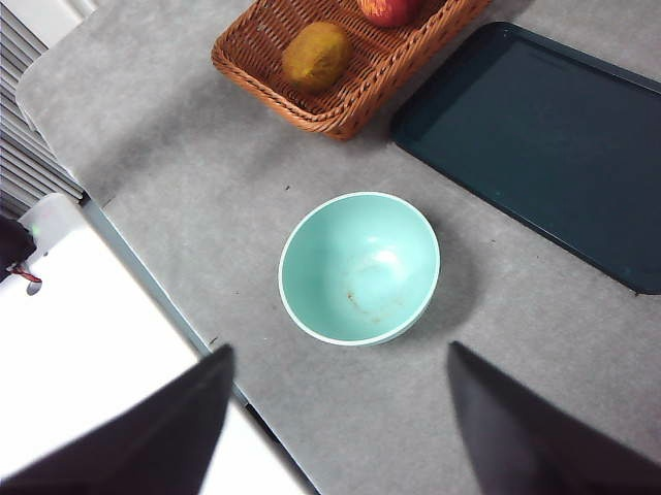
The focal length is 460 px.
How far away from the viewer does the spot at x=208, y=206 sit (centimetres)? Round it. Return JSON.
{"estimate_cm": 47}
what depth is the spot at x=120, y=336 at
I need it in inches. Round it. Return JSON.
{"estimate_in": 17}
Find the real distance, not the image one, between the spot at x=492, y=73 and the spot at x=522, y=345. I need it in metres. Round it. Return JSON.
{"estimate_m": 0.25}
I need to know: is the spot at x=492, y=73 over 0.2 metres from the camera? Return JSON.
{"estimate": true}
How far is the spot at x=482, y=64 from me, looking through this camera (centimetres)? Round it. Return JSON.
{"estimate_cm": 44}
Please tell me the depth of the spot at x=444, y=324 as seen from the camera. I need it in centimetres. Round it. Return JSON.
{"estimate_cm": 36}
